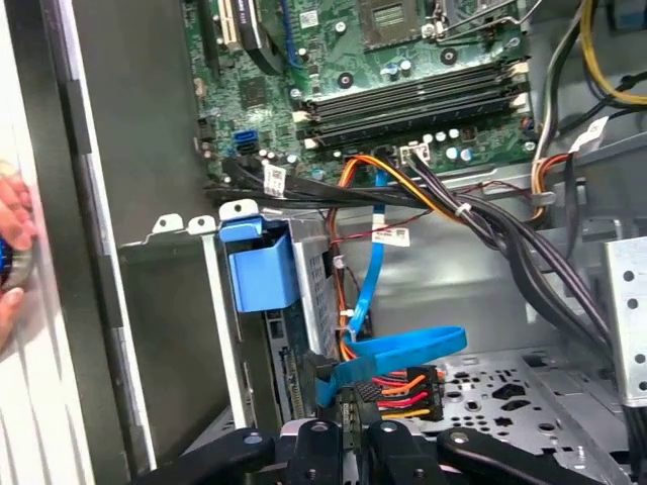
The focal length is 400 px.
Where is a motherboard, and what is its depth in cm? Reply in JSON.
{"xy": [306, 83], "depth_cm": 30.3}
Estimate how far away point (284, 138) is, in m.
0.308
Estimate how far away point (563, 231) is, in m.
0.218
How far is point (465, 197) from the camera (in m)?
0.243
